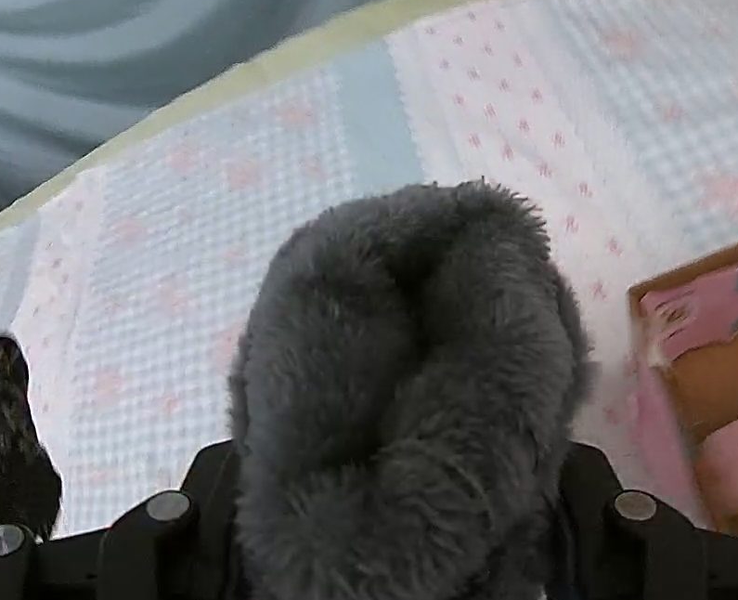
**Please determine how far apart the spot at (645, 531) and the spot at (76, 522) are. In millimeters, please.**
559 millimeters.

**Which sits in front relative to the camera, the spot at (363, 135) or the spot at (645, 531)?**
The spot at (645, 531).

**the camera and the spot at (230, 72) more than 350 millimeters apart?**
Yes.

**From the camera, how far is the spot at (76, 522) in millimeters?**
483 millimeters.

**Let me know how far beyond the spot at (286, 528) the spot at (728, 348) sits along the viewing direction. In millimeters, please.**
246 millimeters.

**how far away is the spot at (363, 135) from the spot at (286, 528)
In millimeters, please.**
530 millimeters.

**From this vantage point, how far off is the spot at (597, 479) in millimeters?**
88 millimeters.

